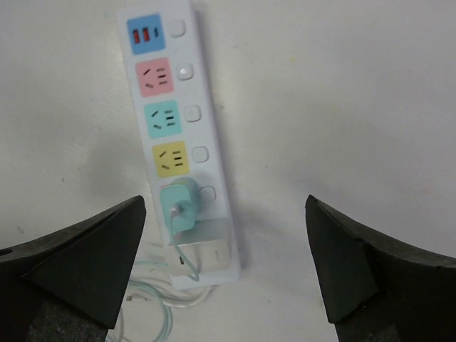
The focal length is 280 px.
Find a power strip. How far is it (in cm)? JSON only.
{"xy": [159, 35], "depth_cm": 27.2}
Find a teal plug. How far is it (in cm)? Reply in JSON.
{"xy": [181, 194], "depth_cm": 24.8}
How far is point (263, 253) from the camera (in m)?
0.329
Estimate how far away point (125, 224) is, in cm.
12.5
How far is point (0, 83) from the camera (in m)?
0.311
